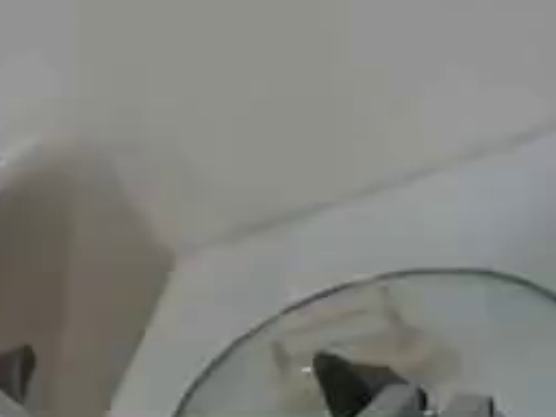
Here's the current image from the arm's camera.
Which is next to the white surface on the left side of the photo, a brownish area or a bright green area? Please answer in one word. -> Brownish
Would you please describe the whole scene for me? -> The blurry photo shows pale, plain surfaces with a brownish area on the left. At the lower right is a large round, see-through shape with a dark rim, with a beige form visible within it. Dark and grey parts, probably the gripper's fingers, appear along the bottom edge.
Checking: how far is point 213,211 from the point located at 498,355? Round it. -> 42 cm
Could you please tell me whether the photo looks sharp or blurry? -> The photo looks blurry.
